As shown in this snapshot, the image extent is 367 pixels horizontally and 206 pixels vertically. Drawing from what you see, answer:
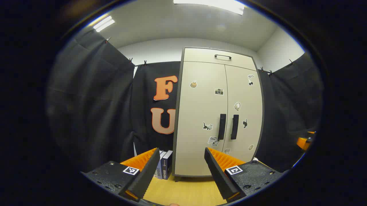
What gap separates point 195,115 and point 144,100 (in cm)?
90.4

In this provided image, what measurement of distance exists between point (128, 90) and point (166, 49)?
1.18 m

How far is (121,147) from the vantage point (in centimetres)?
81.0

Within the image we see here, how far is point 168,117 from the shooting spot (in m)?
1.07

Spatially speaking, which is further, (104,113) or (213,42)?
(213,42)

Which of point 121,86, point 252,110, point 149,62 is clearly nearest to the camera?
point 252,110

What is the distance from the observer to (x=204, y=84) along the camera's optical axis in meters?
0.48

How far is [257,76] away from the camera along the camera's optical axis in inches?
17.32

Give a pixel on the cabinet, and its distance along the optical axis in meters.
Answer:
[217, 111], 0.445 meters

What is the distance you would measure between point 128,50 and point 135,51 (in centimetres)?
35.1

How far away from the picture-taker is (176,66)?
1185 mm

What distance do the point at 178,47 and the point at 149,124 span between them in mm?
1629

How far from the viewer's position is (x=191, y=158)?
1.414ft

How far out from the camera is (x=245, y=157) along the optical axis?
375mm

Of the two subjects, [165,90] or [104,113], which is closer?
[104,113]

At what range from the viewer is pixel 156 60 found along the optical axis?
55.87 inches

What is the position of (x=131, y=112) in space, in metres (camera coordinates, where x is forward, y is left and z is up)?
(1.109, 0.697, -0.122)

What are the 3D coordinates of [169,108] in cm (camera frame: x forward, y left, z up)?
(108.8, 15.9, -5.7)
